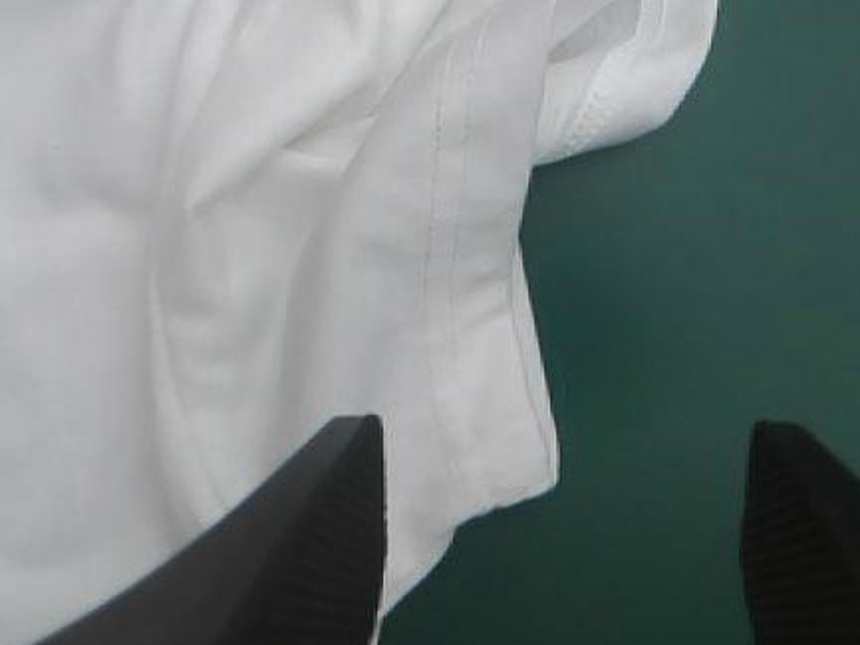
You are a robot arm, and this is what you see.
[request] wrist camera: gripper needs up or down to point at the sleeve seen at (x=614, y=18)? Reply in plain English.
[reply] In the gripper's camera frame, the direction toward the sleeve seen at (x=614, y=18) is up.
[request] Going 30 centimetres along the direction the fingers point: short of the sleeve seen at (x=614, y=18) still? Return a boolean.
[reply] False
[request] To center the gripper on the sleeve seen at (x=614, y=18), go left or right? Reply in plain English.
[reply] The lateral correction needed for the sleeve seen at (x=614, y=18) is to the right.
